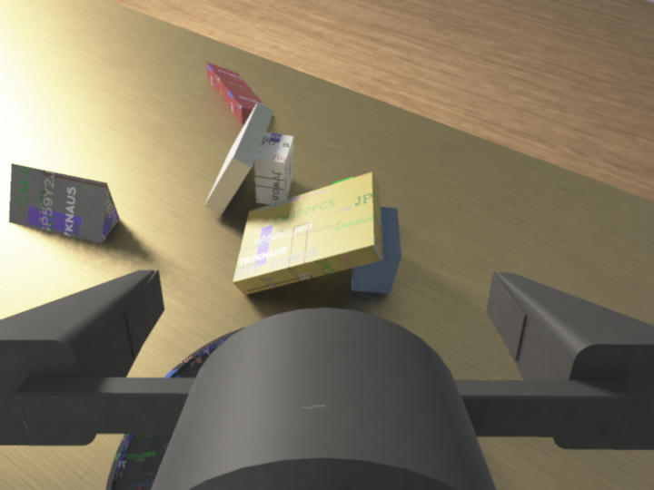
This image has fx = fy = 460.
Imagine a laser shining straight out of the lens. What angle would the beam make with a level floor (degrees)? 48 degrees
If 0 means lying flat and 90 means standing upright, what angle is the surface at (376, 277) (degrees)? 90 degrees
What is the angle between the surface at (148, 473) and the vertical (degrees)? 73 degrees
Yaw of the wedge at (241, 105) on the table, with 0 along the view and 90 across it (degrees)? 35 degrees
